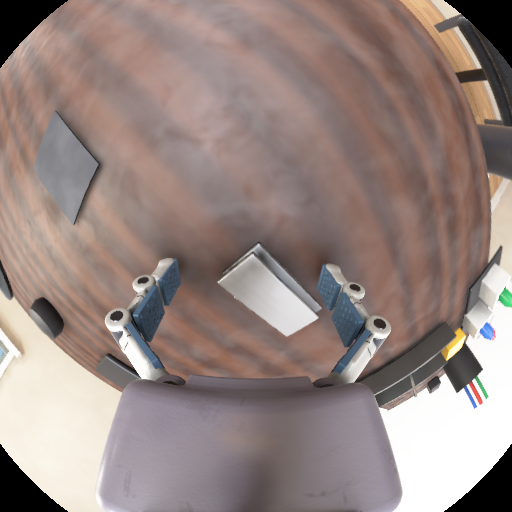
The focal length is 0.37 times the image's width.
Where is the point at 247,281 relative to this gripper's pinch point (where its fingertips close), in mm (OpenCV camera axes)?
(-2, 6, 1)

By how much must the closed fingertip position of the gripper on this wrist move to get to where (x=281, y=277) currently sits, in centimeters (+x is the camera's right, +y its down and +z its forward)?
(2.5, 0.4, 0.9)

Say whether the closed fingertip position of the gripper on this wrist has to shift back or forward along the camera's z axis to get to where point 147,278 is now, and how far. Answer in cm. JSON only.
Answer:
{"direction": "back", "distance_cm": 3.5}

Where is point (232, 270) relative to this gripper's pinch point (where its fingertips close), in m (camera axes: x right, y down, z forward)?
(-0.012, -0.003, -0.003)

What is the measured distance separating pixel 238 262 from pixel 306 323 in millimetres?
86

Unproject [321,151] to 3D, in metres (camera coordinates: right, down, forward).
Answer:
(0.044, -0.070, 0.109)

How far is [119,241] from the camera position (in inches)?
5.37

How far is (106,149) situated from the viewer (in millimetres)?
100

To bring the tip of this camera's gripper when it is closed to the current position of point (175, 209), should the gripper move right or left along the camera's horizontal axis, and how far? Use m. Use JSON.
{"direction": "left", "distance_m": 0.053}

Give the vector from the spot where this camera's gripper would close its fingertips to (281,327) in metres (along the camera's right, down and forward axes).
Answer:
(0.028, 0.052, 0.025)

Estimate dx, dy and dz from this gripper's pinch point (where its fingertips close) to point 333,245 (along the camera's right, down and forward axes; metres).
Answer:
(0.065, -0.021, 0.002)

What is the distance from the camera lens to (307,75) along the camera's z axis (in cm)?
8.3

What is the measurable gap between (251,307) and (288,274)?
0.132 feet

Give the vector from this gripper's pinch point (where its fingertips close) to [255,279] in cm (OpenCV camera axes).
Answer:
(0.4, 0.4, 0.0)

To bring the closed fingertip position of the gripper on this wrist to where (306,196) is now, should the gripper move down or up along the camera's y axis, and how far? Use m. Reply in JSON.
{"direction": "up", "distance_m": 0.054}

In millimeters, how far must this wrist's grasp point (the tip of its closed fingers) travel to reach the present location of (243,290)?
15

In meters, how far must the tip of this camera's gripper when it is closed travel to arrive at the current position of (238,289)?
0.02

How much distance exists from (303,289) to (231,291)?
0.06m

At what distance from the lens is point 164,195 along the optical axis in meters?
0.12

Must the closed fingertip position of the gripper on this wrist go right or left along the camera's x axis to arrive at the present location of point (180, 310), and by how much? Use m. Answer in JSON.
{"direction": "left", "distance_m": 0.069}
